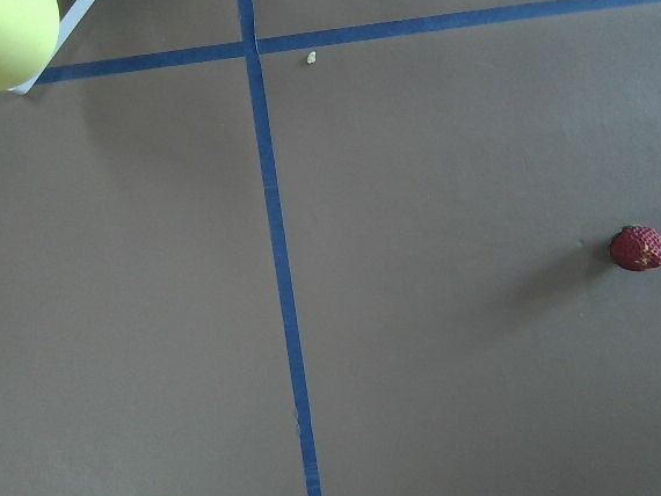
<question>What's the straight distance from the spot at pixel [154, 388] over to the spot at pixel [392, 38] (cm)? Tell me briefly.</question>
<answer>28.9 centimetres</answer>
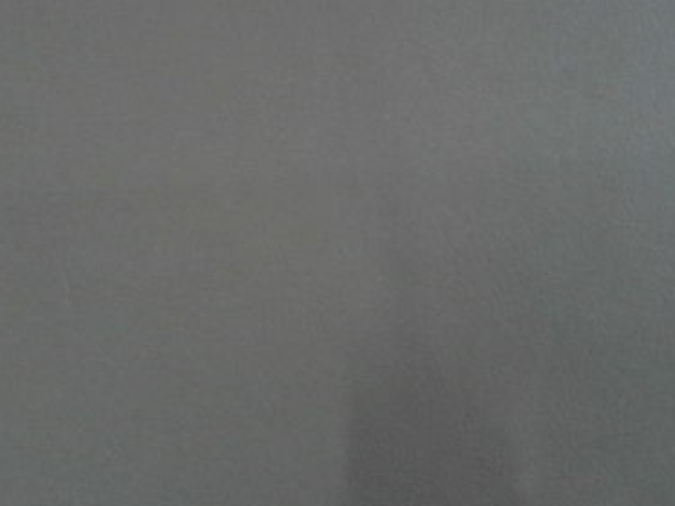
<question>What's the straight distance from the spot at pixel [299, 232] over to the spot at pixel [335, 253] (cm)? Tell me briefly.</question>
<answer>0.8 centimetres</answer>
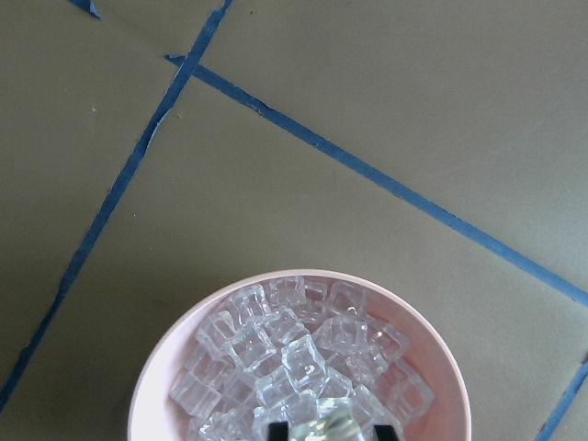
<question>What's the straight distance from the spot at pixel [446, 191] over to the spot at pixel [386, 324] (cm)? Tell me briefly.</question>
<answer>12.3 centimetres</answer>
